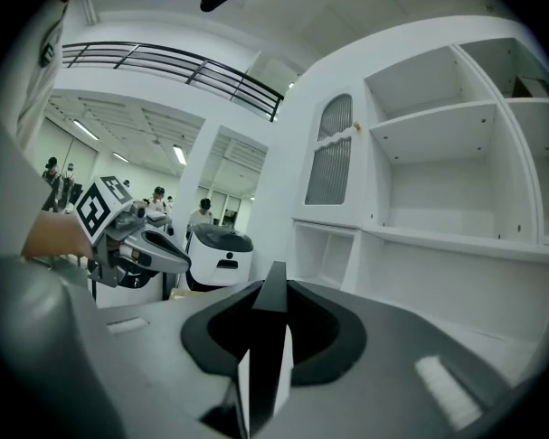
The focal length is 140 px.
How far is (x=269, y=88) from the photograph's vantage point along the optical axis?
2.068m

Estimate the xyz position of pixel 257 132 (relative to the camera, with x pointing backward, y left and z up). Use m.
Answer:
(-1.947, 0.280, 1.381)

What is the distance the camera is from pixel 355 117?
1.328 feet

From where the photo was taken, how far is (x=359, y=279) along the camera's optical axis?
1.193 feet

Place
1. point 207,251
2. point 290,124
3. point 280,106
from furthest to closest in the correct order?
point 280,106 > point 290,124 > point 207,251

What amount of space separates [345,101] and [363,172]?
0.411 m

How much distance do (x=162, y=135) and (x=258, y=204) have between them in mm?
3149

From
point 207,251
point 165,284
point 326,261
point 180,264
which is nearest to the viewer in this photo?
point 180,264

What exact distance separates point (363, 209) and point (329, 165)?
244 mm

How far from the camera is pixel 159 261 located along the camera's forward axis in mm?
164

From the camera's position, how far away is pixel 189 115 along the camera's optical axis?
1517 mm

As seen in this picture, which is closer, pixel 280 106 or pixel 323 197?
pixel 323 197

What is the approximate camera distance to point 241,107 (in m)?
1.788

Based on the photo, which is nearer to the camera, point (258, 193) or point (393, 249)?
point (393, 249)

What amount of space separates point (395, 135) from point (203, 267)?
1373 millimetres

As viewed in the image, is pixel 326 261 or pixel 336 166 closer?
pixel 336 166

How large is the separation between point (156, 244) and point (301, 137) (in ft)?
4.709

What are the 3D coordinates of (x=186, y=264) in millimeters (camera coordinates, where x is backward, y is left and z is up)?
(-193, 139, -72)

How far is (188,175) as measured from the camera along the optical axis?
158.9 cm

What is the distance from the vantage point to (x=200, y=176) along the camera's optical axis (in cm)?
167.0

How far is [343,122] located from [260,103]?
8.384 ft

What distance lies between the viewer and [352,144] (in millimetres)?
414

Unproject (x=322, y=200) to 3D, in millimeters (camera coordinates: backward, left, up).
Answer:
(-498, -181, 73)
